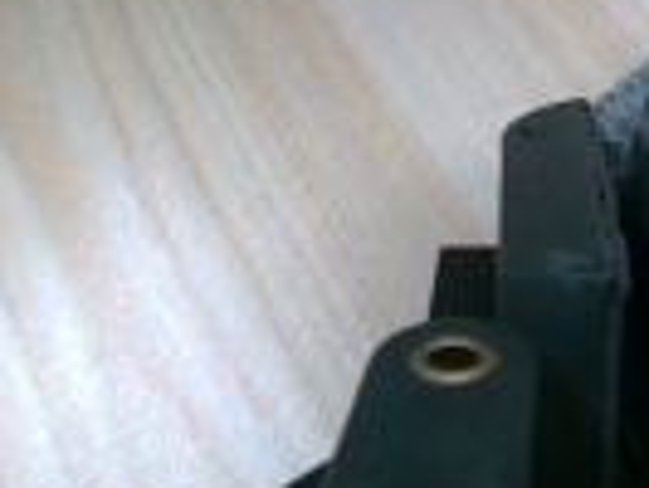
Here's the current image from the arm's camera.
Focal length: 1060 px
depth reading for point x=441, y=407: 0.07 m
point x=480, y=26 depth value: 0.13 m
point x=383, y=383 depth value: 0.07 m
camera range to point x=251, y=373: 0.12 m
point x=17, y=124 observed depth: 0.13 m
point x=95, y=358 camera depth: 0.12 m
